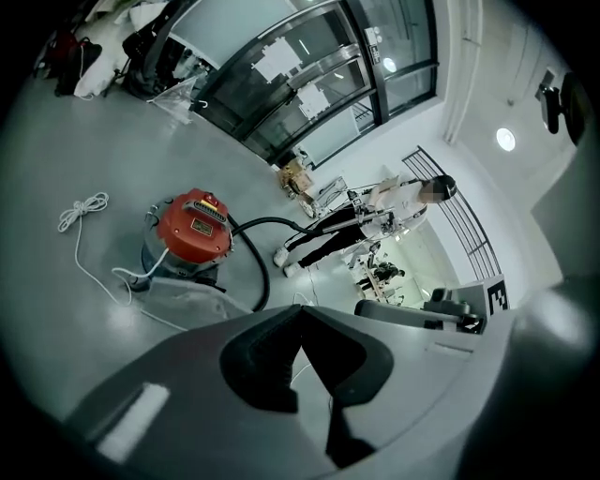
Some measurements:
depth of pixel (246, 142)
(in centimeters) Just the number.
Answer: 205.2
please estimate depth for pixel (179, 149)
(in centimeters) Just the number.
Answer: 87.7
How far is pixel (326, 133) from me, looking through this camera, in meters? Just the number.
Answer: 2.483
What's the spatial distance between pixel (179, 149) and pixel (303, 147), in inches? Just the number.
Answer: 92.8
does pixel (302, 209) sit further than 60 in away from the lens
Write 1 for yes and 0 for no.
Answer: 1
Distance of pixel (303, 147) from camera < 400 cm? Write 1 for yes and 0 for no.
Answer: 1
